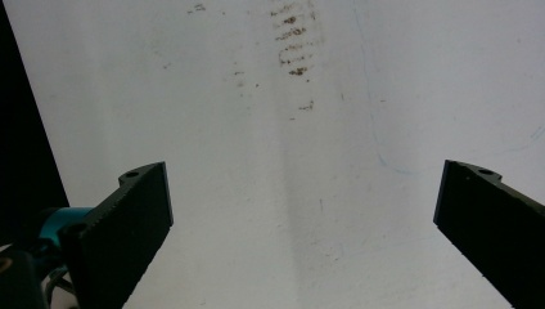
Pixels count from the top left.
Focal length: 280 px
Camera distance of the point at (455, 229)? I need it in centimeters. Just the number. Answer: 8.9
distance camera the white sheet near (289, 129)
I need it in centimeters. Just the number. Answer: 26.3
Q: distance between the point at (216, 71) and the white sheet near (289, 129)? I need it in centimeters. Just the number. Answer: 8.5
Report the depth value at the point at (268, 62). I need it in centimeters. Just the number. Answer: 25.3
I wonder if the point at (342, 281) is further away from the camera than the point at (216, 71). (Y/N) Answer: Y
